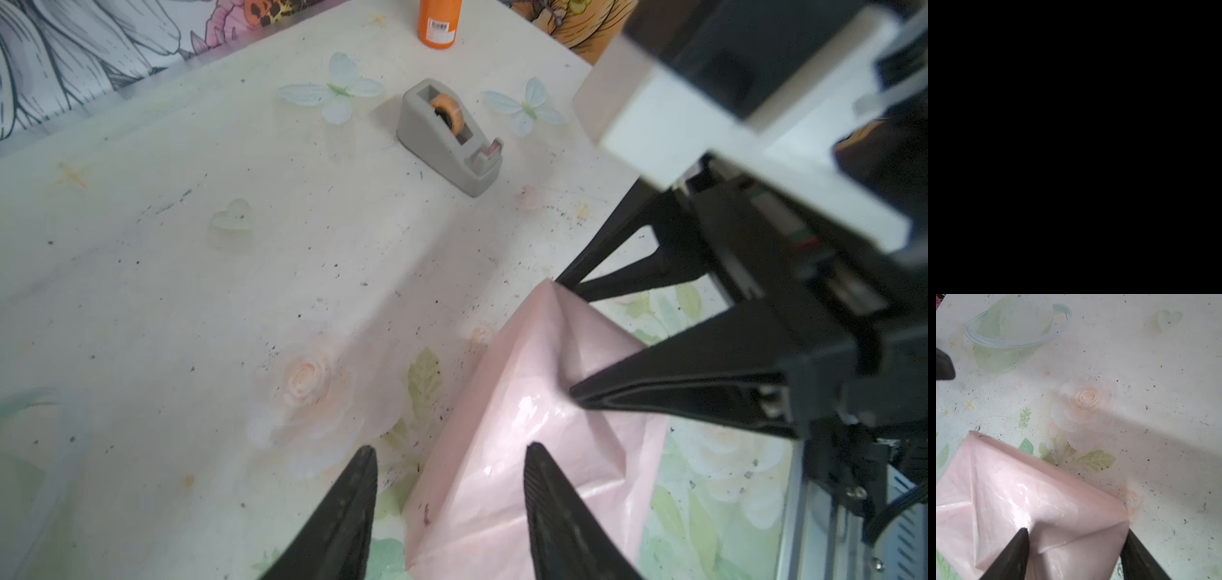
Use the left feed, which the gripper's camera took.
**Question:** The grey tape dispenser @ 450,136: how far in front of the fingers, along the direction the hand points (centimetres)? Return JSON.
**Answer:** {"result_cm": 29.8}

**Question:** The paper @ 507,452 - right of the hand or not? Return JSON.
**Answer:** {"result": true}

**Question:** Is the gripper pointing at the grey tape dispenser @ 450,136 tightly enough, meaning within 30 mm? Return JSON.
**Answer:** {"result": false}

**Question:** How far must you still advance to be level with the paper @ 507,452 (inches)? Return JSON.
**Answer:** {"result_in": 1.2}

